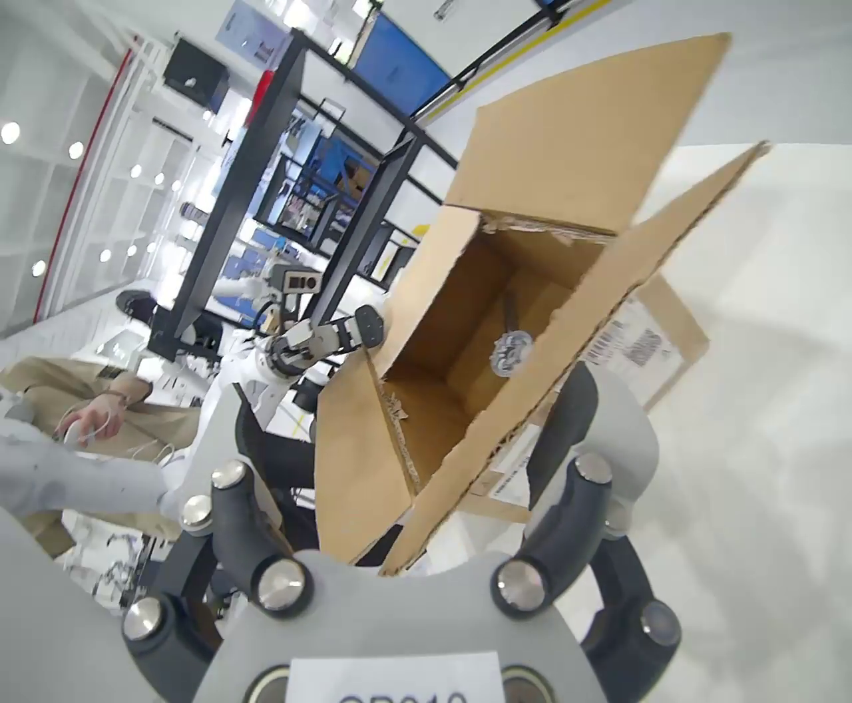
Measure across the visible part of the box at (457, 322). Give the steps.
Actual size ~ 48.5 cm
Opposite edges: (316, 488), (700, 37)
Size in the image = sqrt((700 - 316)**2 + (488 - 37)**2) = 592 px
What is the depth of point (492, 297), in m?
0.515
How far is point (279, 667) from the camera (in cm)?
5.0
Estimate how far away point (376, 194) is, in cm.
102.5
